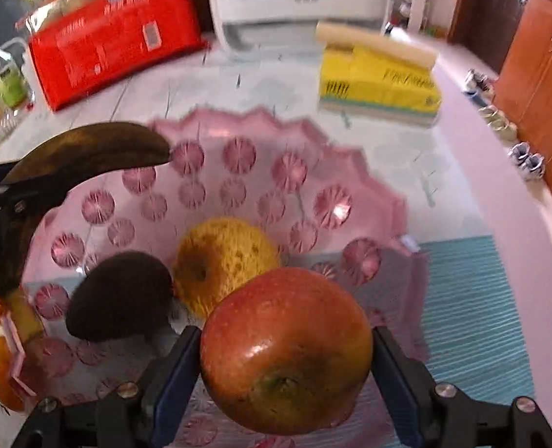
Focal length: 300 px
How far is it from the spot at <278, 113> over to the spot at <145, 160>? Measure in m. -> 0.200
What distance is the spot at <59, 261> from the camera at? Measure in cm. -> 18.3
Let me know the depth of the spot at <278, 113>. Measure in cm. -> 32.0
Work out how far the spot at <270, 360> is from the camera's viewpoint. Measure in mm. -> 83
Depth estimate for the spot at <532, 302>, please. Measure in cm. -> 18.4
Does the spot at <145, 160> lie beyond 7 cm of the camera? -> Yep.
